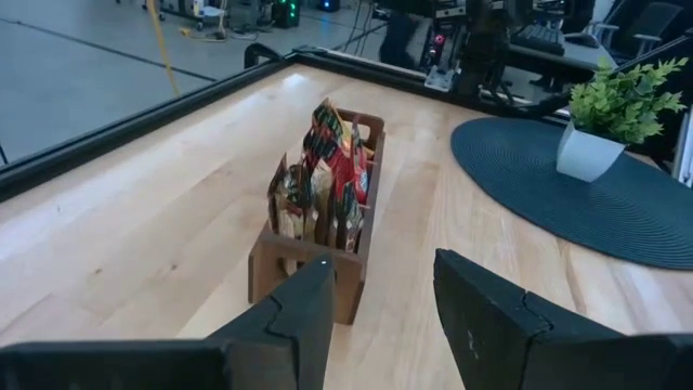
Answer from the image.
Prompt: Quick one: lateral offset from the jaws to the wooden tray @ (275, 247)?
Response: Left by 2.3 inches.

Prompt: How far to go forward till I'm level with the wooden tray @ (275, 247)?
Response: 4.0 inches.

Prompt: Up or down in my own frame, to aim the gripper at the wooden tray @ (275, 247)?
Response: Down.

